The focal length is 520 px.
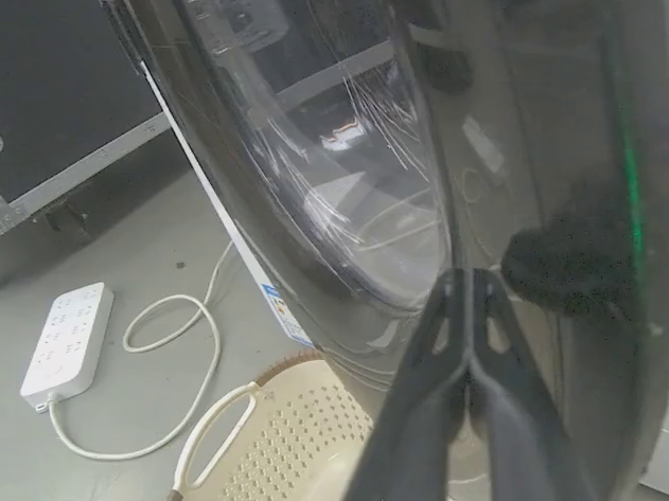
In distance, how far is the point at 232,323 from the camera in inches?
35.38

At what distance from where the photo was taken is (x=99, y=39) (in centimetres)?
112.2

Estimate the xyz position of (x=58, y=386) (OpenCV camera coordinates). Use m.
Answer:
(-0.405, 0.204, 0.872)

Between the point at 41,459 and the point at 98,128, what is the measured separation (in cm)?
65.4

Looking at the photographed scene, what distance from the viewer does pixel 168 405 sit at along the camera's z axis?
0.806m

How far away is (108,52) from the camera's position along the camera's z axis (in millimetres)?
1139

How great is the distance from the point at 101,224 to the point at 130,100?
0.998 ft

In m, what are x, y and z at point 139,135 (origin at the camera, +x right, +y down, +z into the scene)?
(-0.411, -0.250, 1.234)

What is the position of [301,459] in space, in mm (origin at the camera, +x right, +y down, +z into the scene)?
(-37, 240, 616)

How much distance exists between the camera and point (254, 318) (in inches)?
35.18

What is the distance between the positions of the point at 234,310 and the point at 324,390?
1.212 feet

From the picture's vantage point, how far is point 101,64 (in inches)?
45.00

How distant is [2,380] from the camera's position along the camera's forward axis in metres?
0.975

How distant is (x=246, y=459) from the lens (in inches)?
22.02

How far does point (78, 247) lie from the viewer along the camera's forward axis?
1.269 meters

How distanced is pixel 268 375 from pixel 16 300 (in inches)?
32.50

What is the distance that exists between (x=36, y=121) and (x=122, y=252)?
0.952ft
